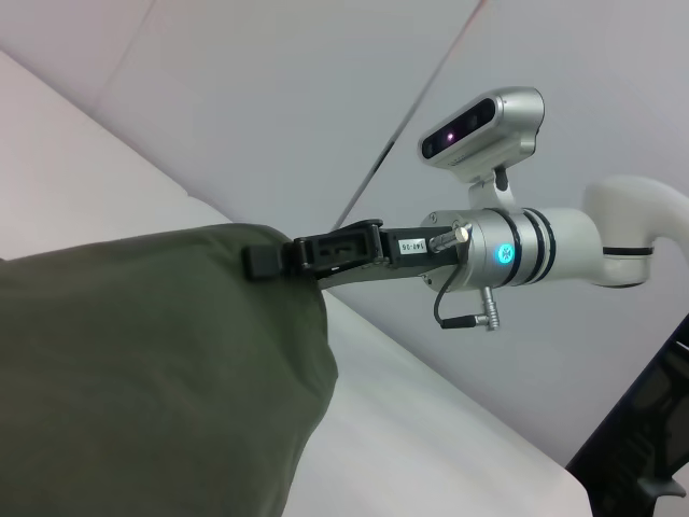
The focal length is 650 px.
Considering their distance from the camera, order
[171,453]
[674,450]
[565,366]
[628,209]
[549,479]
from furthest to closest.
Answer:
[674,450] → [565,366] → [549,479] → [628,209] → [171,453]

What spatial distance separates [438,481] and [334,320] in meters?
0.26

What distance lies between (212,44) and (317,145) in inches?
7.86

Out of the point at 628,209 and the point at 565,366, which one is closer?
the point at 628,209

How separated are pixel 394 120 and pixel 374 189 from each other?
0.291ft

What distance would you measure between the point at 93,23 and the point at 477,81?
538 millimetres

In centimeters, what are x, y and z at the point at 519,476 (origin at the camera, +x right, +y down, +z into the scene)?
(17.7, 20.9, 64.5)

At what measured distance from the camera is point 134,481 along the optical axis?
11.31 inches

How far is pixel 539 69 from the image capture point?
765 mm

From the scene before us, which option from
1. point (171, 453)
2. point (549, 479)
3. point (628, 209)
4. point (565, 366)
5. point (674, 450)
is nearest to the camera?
point (171, 453)

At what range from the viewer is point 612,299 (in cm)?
76.6

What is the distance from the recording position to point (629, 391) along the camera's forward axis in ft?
2.54

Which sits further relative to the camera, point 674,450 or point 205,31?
point 674,450

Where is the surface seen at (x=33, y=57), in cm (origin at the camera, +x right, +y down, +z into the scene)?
(-43.5, -29.5, 95.0)

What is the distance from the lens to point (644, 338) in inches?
29.98

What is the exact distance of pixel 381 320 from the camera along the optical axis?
0.83 m

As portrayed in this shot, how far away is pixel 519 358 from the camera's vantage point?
0.80m

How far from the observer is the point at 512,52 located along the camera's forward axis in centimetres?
77.2

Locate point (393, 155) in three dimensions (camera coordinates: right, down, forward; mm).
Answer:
(70, -134, 820)

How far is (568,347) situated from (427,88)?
353mm

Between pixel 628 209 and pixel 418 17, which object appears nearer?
pixel 628 209

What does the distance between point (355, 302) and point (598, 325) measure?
0.29 metres

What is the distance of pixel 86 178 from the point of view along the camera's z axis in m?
0.67
